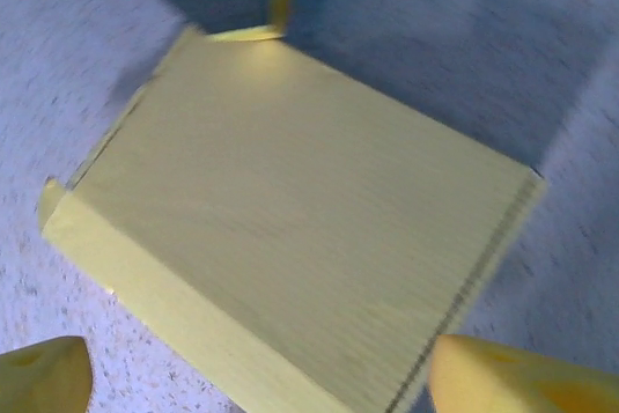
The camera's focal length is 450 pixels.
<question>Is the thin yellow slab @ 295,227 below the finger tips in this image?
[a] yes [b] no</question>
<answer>b</answer>
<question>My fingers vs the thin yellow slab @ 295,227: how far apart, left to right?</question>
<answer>1.9 centimeters right</answer>
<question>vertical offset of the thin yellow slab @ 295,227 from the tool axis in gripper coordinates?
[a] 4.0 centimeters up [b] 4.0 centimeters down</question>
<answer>b</answer>
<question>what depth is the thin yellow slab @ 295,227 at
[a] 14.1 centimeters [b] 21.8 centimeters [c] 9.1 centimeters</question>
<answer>b</answer>
